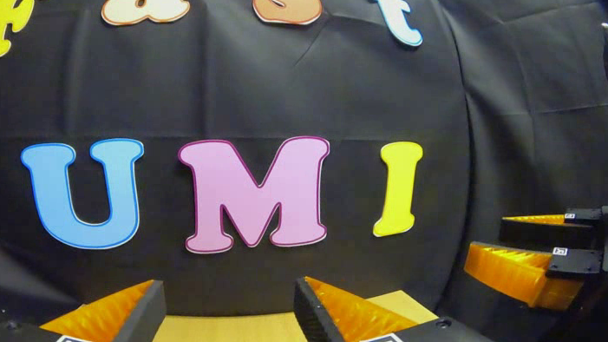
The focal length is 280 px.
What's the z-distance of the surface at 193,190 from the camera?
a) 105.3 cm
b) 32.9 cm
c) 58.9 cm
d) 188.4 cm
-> c) 58.9 cm
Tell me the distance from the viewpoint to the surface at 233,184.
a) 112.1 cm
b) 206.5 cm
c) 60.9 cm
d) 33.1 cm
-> c) 60.9 cm
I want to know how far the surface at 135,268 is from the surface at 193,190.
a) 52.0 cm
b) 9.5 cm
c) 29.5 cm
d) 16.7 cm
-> c) 29.5 cm
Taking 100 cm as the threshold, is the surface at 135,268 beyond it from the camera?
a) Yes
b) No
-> b) No
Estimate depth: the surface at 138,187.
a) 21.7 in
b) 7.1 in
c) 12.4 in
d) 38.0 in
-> a) 21.7 in
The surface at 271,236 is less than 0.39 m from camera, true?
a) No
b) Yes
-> a) No
